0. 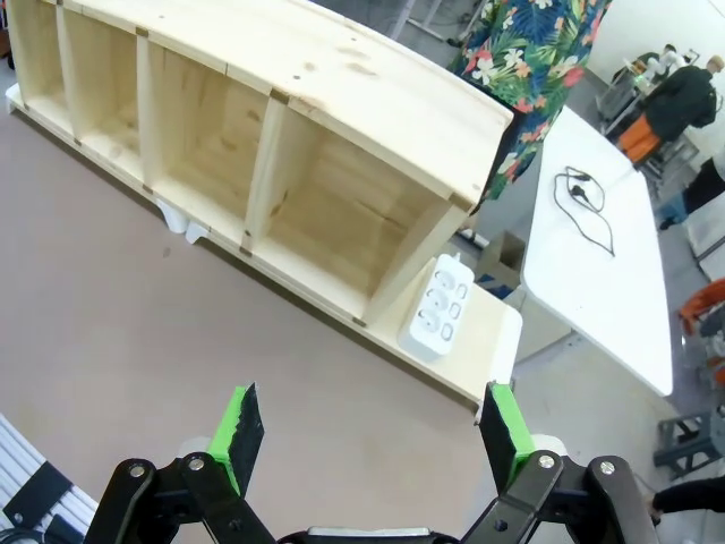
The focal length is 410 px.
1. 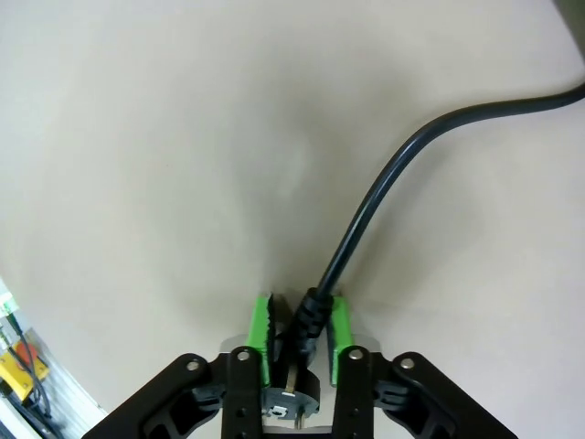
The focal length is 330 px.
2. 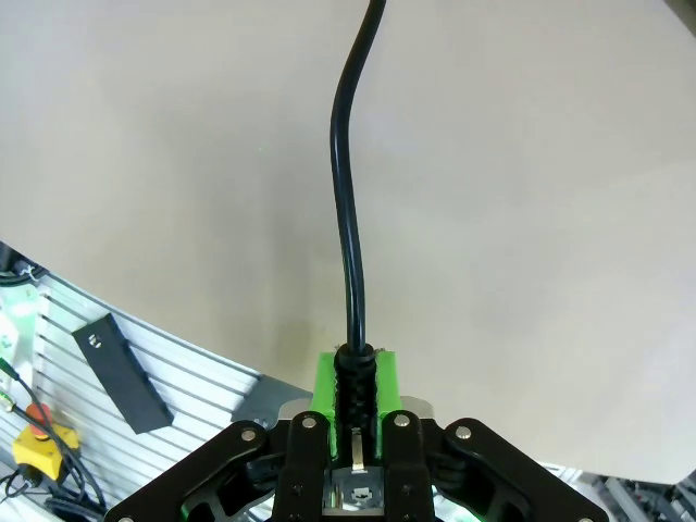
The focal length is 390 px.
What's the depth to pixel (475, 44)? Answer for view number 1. 0.11 m
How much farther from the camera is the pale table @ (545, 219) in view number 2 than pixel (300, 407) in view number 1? 0.10 m
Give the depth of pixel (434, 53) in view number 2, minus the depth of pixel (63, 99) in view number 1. 0.05 m
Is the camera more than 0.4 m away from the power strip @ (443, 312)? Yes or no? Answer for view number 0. yes
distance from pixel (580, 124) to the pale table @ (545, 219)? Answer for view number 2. 0.07 m
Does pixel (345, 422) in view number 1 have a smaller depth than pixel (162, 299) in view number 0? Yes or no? yes
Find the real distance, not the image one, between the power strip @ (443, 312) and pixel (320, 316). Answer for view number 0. 0.19 m
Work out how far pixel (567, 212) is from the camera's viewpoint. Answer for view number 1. 0.13 m
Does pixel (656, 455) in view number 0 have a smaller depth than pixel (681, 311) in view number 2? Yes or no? no
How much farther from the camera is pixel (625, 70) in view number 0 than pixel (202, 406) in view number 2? 3.54 m
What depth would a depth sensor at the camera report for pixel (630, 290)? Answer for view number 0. 1.03 m
